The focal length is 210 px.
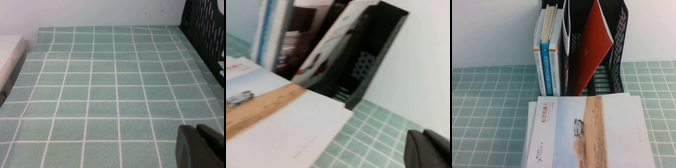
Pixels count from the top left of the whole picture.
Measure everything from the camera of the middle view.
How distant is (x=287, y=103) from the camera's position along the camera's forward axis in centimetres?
33.8

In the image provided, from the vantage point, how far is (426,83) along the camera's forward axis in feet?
1.75

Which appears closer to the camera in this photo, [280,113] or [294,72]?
[280,113]

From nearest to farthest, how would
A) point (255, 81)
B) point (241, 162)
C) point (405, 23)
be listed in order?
point (241, 162), point (255, 81), point (405, 23)

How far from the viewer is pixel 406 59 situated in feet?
1.75

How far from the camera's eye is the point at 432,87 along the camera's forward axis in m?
0.53

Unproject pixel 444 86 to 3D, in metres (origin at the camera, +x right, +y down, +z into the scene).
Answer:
(0.265, 0.001, 0.520)

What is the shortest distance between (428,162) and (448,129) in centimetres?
53.8

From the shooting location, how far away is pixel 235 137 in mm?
261

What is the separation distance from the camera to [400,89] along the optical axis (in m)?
0.56

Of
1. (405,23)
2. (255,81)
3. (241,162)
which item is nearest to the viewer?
(241,162)

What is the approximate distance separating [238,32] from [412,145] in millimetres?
734

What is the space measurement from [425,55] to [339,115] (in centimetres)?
29.4

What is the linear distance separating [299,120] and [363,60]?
0.31 metres

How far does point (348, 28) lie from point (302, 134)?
0.27 metres

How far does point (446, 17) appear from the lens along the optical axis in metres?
0.47

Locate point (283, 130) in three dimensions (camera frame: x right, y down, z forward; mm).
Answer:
(-71, 60, 291)

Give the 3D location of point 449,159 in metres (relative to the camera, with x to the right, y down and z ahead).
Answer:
(0.046, 0.030, 0.086)

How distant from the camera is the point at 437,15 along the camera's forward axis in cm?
47.1

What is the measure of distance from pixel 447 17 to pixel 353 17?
0.697 ft

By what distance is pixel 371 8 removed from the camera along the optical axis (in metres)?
0.49

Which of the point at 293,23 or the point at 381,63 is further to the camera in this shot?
the point at 381,63

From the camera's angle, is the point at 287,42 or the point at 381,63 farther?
the point at 381,63
